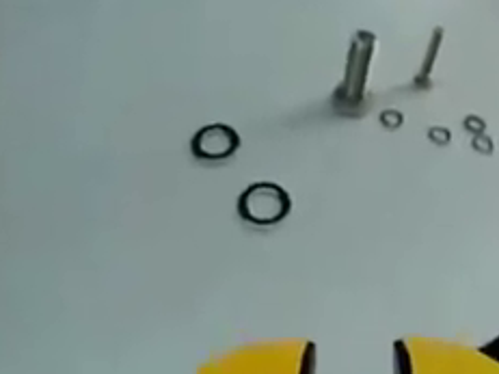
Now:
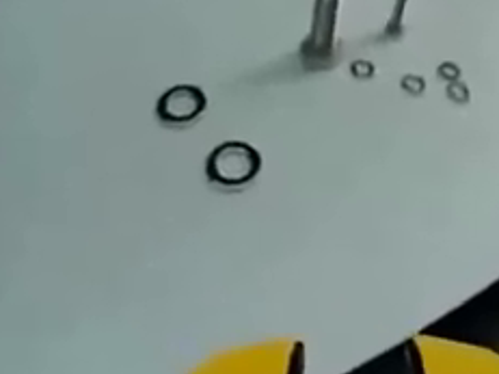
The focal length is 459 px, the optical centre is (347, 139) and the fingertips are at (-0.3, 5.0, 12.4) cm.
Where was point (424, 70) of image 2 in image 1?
[450, 122]
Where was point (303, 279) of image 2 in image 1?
[326, 320]
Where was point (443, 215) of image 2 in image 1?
[465, 263]
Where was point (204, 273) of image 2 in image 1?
[229, 308]
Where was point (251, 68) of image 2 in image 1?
[284, 111]
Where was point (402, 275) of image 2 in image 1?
[422, 316]
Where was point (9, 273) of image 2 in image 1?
[32, 291]
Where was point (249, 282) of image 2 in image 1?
[274, 319]
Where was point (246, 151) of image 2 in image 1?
[277, 192]
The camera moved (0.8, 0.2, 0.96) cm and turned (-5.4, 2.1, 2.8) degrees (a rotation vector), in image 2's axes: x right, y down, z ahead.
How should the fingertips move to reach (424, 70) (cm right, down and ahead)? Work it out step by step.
In image 1: (450, 122)
Lens distortion: small
Corrected for the turn = (450, 122) rotated by (5.4, -2.1, -2.8) degrees = (431, 74)
Parallax in x = 431 - 424 = 7 px, too small to triangulate
Depth ≈ 35.8 cm
Right of the camera ≈ 6.1 cm
Down from the camera ≈ -5.5 cm
Offset = (right, down, depth) - fingertips = (6.1, -5.5, 35.8) - (-0.3, 5.0, 12.4) = (6.4, -10.5, 23.4) cm
Between the fingers? no
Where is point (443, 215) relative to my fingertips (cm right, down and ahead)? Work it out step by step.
In image 1: (465, 263)
Lens distortion: small
Corrected for the turn = (465, 263) rotated by (5.4, -2.1, -2.8) degrees = (450, 211)
Parallax in x = 450 - 443 = 7 px, too small to triangulate
Depth ≈ 28.4 cm
Right of the camera ≈ 6.1 cm
Down from the camera ≈ 4.8 cm
Offset = (right, down, depth) - fingertips = (6.1, 4.8, 28.4) - (-0.3, 5.0, 12.4) = (6.4, -0.2, 16.0) cm
Between the fingers? no
